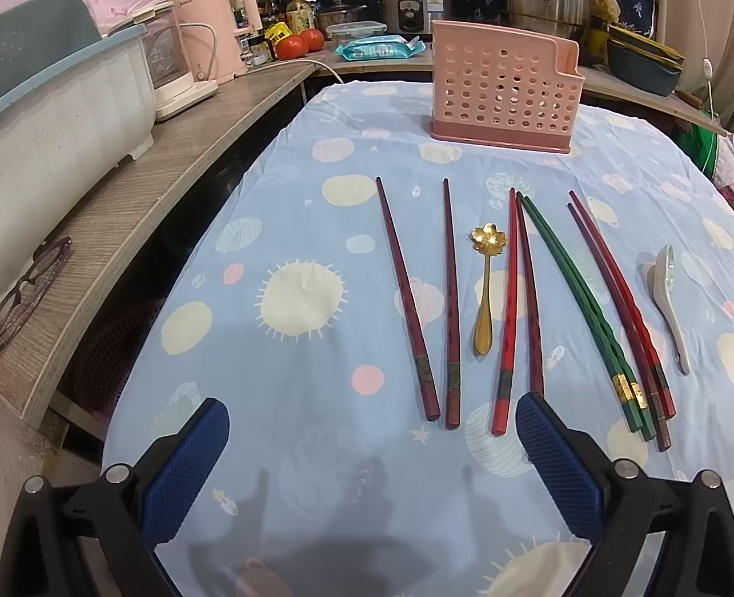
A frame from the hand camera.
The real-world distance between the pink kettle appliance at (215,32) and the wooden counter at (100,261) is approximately 20.0 inches.
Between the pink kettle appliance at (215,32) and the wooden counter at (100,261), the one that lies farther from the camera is the pink kettle appliance.
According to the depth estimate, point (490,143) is 14.6 inches from the camera.
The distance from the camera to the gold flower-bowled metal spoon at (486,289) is 9.3 inches.
